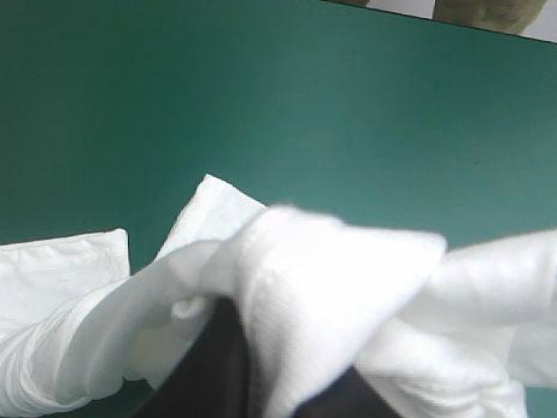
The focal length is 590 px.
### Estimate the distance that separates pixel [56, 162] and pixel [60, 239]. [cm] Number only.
7.7

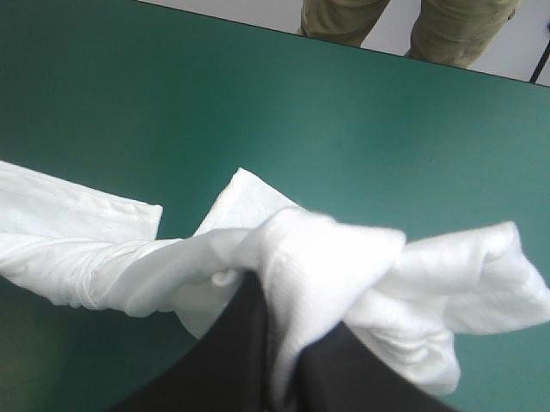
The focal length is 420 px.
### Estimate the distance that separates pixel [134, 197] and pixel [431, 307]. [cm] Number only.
37.9

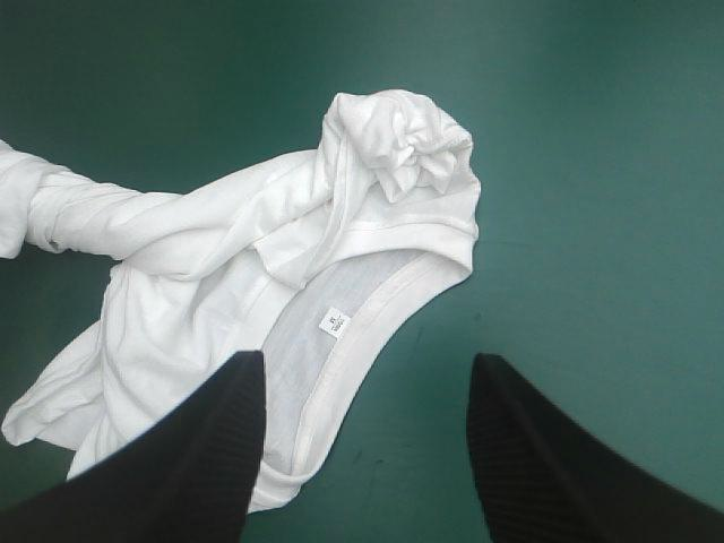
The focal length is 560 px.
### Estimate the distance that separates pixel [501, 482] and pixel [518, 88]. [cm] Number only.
32.0

